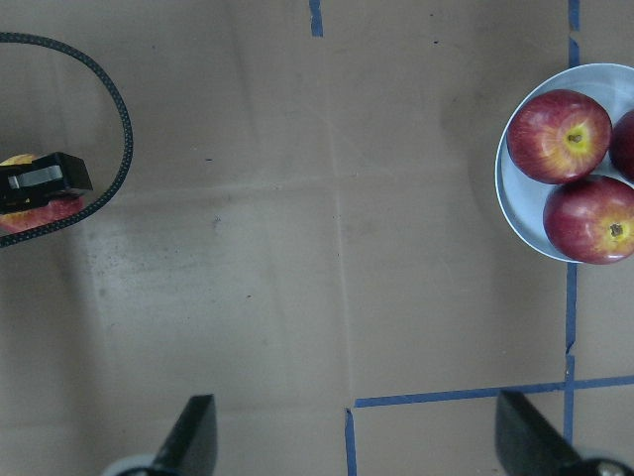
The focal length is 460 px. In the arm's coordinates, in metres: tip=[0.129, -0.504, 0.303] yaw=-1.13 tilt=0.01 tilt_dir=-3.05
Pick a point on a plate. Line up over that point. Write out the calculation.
Plate: at (604, 81)
Spot straight below the gripper: (333, 258)
Error right in the picture: about 0.253 m
Error up in the picture: about 0.163 m
Picture right, in the arm's axes = (cos(yaw), sin(yaw)) = (cos(-1.13), sin(-1.13)) = (0.427, -0.904)
Picture up, in the arm's axes = (-sin(yaw), cos(yaw)) = (0.904, 0.427)
Move = error right * picture right + error up * picture up = 0.253 * (0.427, -0.904) + 0.163 * (0.904, 0.427) = (0.255, -0.159) m
New position = tip + move = (0.129, -0.504) + (0.255, -0.159) = (0.384, -0.663) m
Length of the move = sqrt(0.255^2 + (-0.159)^2) = 0.301 m
Lined up to begin with (within 0.02 m)? 0.301 >= 0.02, so no
